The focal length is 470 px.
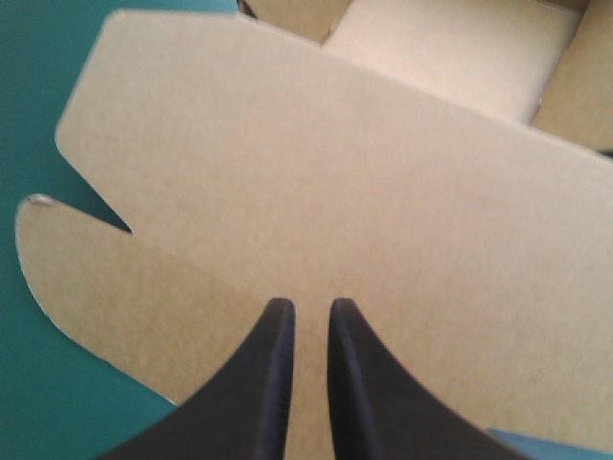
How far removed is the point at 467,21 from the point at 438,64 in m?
0.052

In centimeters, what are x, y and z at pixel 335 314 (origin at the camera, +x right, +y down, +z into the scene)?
(0.7, 2.4, 10.8)

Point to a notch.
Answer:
(105, 212)

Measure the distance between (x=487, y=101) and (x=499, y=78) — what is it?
26 millimetres

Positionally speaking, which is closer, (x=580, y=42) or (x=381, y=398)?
(x=381, y=398)

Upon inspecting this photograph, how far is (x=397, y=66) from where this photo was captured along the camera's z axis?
16.34 inches

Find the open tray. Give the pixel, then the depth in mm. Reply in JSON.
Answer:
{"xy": [449, 48], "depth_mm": 416}

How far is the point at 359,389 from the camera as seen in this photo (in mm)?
79

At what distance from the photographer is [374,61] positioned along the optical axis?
0.419 meters

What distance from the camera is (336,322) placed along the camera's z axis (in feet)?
0.342

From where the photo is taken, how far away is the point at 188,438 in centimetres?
6.3

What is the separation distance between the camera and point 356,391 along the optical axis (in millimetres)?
78

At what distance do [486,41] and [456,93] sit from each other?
0.192 ft

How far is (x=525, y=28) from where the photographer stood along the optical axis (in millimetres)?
420

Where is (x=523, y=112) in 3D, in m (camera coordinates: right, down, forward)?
(0.181, -0.079, 0.395)

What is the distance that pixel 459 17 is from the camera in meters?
0.426

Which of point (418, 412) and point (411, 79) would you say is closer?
point (418, 412)

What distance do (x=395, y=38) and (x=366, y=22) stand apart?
0.031m

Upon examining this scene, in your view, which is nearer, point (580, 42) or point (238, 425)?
point (238, 425)
